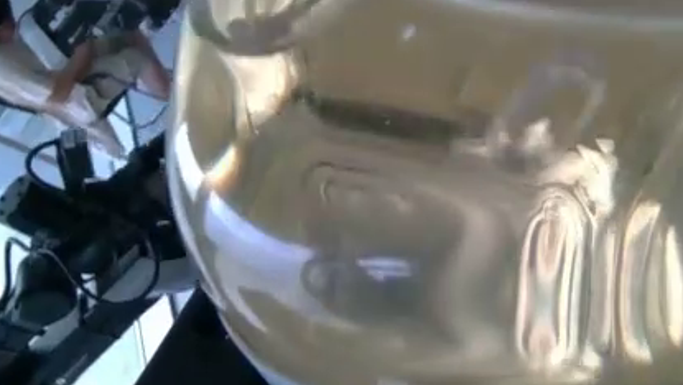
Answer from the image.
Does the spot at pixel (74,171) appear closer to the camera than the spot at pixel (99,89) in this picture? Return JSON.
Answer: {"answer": true}
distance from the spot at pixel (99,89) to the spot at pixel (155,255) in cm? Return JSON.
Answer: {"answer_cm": 229.8}
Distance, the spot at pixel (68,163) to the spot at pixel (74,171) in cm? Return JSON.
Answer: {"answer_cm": 1.0}
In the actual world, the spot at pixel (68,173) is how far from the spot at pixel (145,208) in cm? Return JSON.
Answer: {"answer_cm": 8.1}
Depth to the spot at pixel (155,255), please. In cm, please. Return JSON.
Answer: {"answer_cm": 60.9}
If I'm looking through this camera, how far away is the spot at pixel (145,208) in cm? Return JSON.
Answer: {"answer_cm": 59.4}
